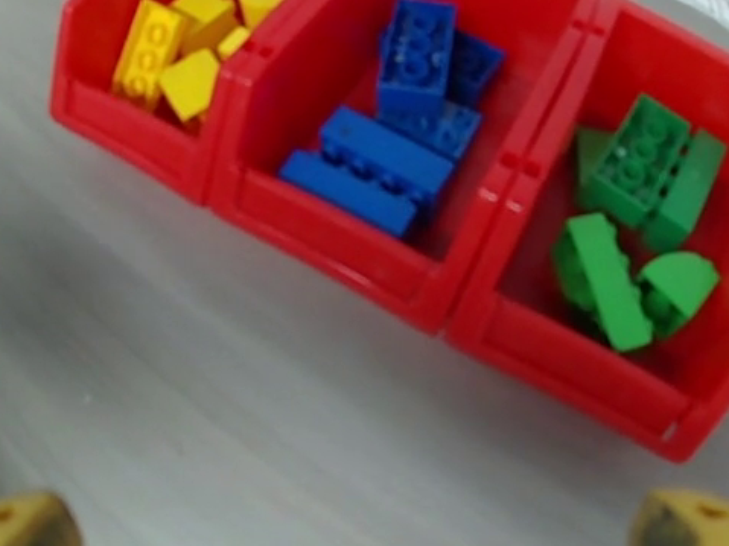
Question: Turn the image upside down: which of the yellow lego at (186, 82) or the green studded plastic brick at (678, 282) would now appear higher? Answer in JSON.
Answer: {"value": "the green studded plastic brick"}

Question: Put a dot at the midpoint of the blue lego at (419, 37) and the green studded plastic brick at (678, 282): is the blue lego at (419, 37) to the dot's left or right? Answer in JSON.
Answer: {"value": "left"}

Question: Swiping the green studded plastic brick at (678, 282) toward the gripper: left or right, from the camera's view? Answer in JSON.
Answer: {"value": "left"}

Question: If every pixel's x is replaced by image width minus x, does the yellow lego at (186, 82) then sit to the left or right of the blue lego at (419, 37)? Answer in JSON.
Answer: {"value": "right"}

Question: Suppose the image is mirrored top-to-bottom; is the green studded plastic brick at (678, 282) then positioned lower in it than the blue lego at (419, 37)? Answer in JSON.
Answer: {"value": "no"}

